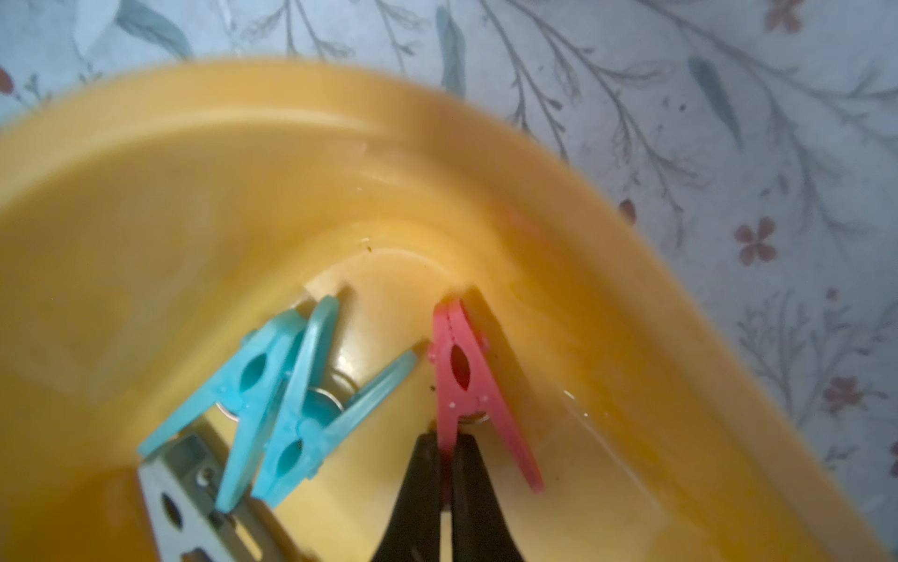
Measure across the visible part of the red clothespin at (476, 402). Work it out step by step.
Real size ≈ 1.9 cm
Endpoints: (437, 419), (500, 393)
Size in the image = √((500 − 437)² + (419 − 393)²) = 68 px
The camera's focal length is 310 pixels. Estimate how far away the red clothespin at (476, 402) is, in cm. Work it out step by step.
Distance = focal length × real size ÷ size in the image = 310 × 1.9 ÷ 68 = 8.7 cm
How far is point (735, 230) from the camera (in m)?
0.10
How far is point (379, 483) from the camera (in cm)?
10.1
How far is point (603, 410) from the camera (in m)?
0.10
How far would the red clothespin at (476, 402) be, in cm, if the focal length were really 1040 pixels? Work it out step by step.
Distance = focal length × real size ÷ size in the image = 1040 × 1.9 ÷ 68 = 29.1 cm
